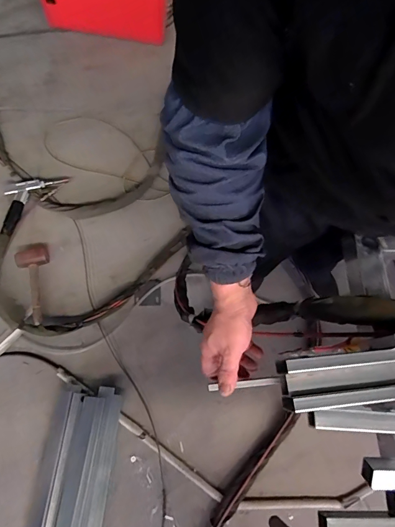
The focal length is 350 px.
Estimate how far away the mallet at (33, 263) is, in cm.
136.6
